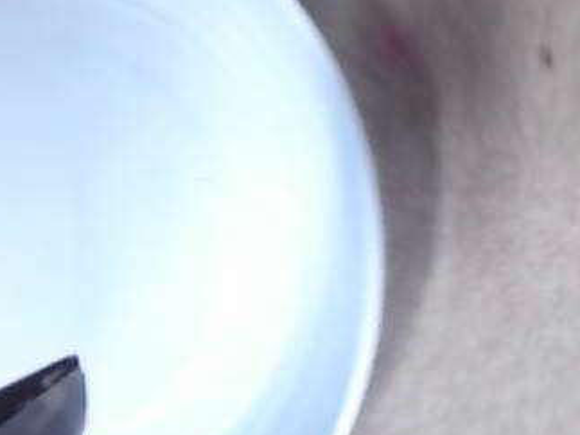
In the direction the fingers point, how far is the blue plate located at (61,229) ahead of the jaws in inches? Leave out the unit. 3.7
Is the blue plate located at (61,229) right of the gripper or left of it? left
